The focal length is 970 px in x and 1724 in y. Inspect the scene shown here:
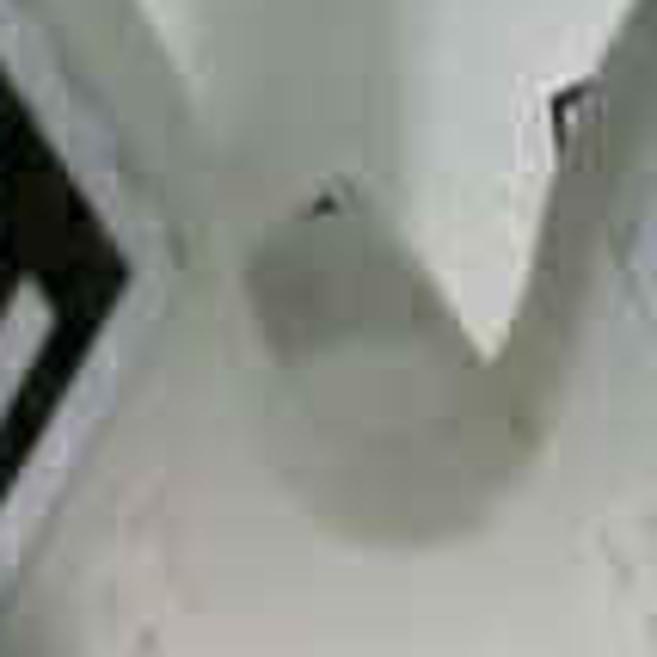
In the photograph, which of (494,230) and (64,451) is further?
(494,230)

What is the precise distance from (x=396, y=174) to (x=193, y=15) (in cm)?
4.1

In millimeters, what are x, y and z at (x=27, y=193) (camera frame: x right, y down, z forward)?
(-19, -5, 62)

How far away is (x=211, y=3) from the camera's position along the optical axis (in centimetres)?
17.6

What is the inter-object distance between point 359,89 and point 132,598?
0.12 metres

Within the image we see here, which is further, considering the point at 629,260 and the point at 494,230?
the point at 494,230

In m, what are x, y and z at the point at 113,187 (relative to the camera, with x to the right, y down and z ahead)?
(-0.014, -0.005, 0.063)

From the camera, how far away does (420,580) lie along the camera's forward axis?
70 mm

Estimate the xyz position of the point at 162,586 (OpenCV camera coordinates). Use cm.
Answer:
(-1.2, 1.0, 6.9)

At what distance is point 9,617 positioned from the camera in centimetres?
6.8

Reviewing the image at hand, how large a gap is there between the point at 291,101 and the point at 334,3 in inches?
0.51

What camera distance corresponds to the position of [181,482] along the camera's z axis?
67 millimetres

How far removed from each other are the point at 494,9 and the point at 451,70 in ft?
0.03

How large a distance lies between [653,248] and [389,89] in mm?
119

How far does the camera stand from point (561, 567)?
0.230 feet

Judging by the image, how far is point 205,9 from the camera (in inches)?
6.91

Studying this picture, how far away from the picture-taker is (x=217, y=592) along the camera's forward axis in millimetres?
69

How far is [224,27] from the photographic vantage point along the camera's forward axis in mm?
176

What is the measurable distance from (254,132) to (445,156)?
3.6 cm

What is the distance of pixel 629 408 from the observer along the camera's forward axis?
67 mm
